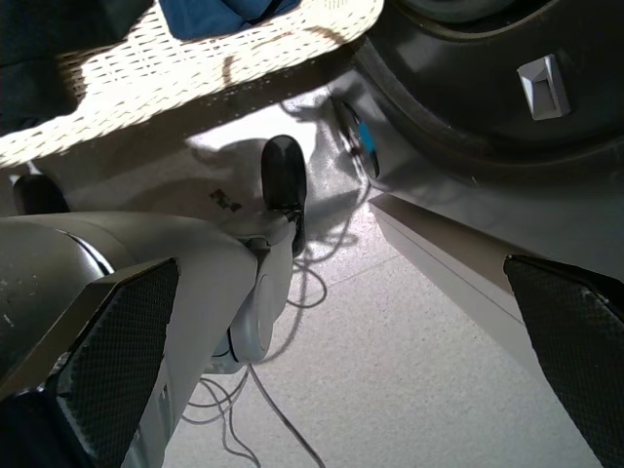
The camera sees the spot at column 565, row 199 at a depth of 17.3 centimetres.
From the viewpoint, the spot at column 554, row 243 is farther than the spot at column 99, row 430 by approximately 12.7 centimetres.
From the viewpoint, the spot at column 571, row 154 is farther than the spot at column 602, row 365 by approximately 8.7 centimetres.
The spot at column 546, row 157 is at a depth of 18.0 centimetres.
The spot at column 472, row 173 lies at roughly 25.1 centimetres from the camera.
